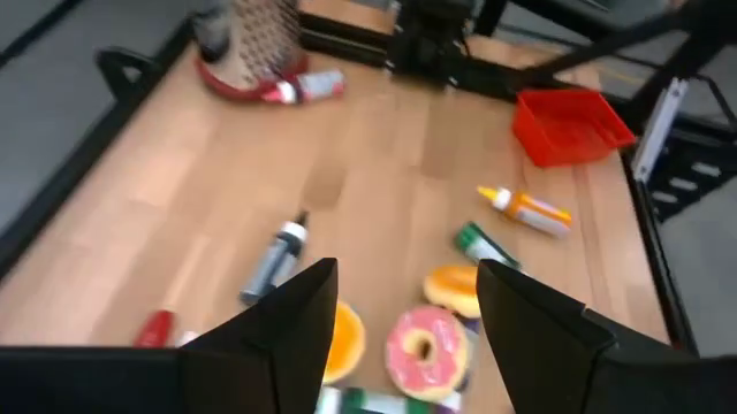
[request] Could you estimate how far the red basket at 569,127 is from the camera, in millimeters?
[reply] approx. 593mm
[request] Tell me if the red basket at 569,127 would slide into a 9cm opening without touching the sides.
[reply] nope
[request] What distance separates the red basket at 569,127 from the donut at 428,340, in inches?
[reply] approx. 17.5in
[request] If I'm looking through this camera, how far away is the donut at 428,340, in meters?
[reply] approx. 0.343m
